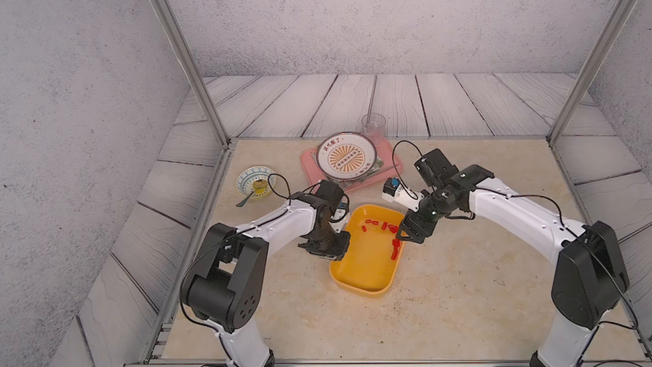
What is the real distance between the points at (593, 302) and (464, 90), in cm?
78.4
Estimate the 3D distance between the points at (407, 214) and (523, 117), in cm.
68.7
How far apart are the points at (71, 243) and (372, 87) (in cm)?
82.8
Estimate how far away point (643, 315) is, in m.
0.877
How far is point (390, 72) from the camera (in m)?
1.081
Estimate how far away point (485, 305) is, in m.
0.863
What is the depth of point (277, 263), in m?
0.941
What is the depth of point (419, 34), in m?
0.983
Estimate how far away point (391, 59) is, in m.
1.045
